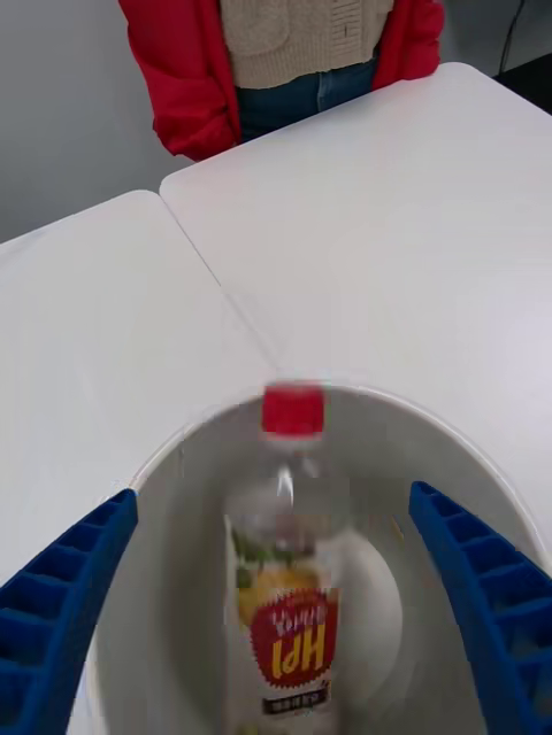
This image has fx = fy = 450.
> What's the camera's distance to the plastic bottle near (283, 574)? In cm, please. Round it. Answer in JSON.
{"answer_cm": 28}
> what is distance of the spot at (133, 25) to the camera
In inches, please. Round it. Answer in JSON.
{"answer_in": 24}
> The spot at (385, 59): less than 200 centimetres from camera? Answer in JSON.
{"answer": true}
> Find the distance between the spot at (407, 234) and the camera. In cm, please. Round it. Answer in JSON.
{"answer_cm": 60}
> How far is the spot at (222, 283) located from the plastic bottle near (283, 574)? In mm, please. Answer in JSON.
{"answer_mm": 391}
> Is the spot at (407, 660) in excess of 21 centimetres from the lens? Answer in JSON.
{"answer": true}
